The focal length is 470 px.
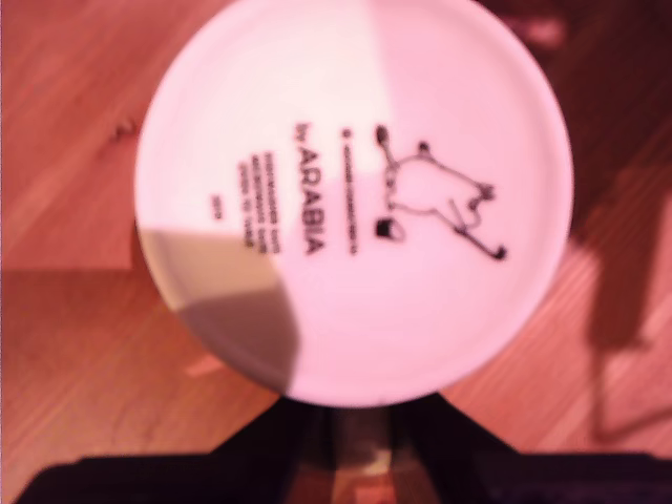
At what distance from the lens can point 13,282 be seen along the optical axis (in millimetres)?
155

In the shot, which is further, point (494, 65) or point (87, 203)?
point (87, 203)

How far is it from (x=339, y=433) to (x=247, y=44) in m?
0.08

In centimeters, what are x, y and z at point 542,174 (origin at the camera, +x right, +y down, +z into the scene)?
(3.2, -1.5, 7.9)

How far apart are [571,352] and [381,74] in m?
0.14

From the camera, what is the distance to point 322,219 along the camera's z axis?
80mm

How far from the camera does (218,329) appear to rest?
76mm

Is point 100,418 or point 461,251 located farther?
point 100,418

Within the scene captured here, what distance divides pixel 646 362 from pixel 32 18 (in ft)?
0.80

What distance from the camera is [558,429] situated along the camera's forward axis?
18.1 cm

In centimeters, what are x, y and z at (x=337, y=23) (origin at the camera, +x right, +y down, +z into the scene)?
(-0.2, -3.9, 7.8)

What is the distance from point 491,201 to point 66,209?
13.8 cm

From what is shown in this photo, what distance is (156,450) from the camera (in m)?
0.17

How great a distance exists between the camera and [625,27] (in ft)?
0.56

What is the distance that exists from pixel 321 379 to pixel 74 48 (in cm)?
14.1

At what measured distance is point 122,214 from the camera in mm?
157

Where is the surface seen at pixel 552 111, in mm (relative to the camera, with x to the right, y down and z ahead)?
(34, -25, 79)

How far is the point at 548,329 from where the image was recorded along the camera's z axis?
17.8 cm

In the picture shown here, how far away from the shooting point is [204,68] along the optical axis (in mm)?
77

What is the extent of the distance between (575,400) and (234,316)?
0.505 feet

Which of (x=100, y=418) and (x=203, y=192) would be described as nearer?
(x=203, y=192)
